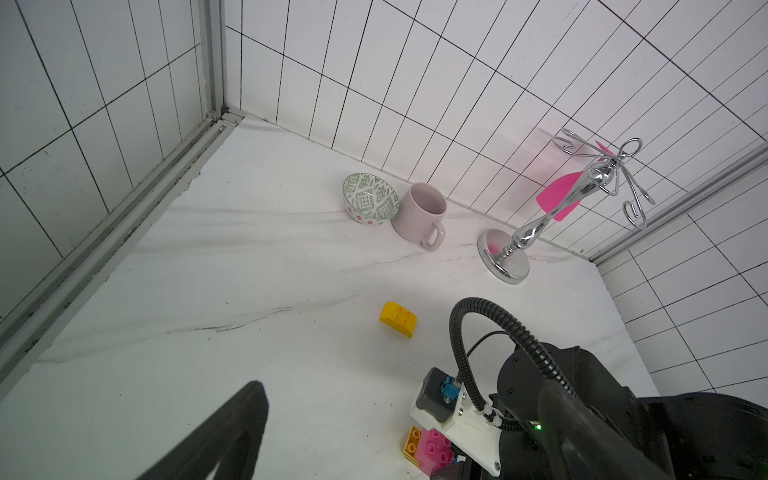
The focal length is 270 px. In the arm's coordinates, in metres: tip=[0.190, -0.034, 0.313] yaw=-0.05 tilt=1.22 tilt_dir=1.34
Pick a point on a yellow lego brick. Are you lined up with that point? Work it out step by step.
Yellow lego brick: pixel (396, 315)
Going straight down, the gripper lands at: (278, 460)
Offset right in the image ~ 0.135 m
Offset up in the image ~ 0.182 m
Image right, in the arm's axes = (cos(yaw), sin(yaw)) = (cos(-0.05), sin(-0.05)) = (0.999, -0.050)
Image up, in the arm's axes = (-sin(yaw), cos(yaw)) = (0.050, 0.999)
Move = offset right * image right + offset up * image up = 0.135 * (0.999, -0.050) + 0.182 * (0.050, 0.999) = (0.144, 0.175) m
Target = tip + move = (0.190, -0.034) + (0.144, 0.175) = (0.334, 0.141) m
Distance to move = sqrt(0.144**2 + 0.175**2) = 0.227 m
Lined up (within 0.02 m)? 0.227 >= 0.02, so no
